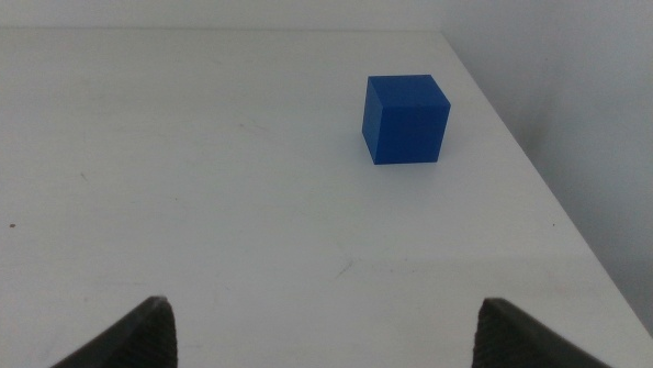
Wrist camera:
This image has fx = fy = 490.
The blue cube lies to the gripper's right.
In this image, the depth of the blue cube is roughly 0.35m.
